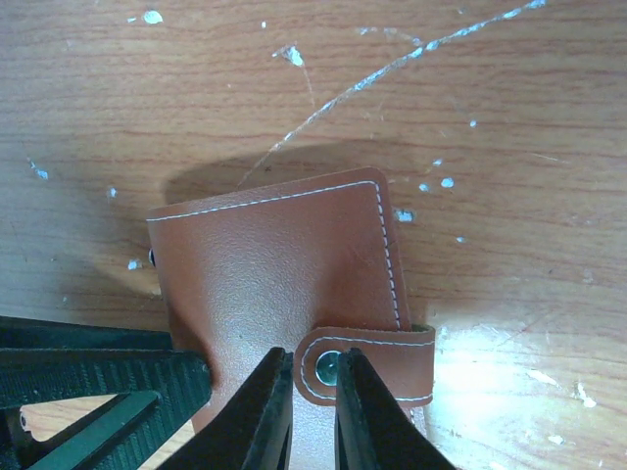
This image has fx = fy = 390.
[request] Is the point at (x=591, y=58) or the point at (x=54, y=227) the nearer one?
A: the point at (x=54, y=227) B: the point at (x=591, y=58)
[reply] B
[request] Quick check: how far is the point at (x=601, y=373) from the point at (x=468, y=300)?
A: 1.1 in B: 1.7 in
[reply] B
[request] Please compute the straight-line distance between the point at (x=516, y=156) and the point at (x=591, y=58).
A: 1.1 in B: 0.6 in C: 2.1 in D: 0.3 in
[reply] A
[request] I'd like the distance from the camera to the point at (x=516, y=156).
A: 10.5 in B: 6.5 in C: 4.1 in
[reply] C
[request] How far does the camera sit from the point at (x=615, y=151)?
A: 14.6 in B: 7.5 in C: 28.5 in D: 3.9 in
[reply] D
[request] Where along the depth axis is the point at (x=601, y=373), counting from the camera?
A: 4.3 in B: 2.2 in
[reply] A
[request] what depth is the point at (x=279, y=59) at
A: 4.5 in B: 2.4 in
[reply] A
